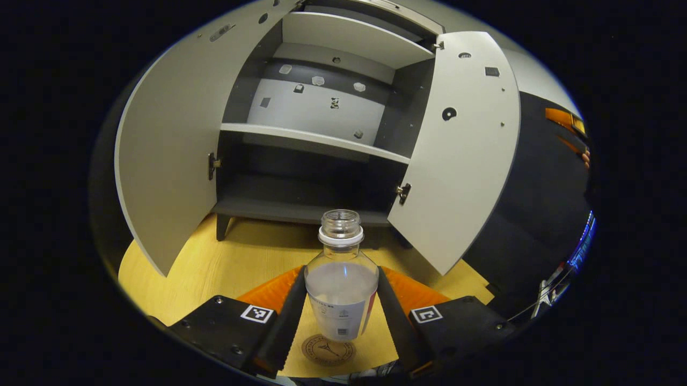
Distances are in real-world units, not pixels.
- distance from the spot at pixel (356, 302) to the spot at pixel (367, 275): 2.4 cm
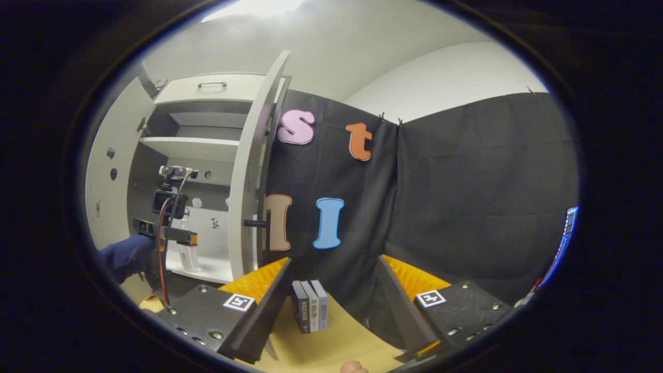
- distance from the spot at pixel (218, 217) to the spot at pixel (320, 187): 52.3 cm
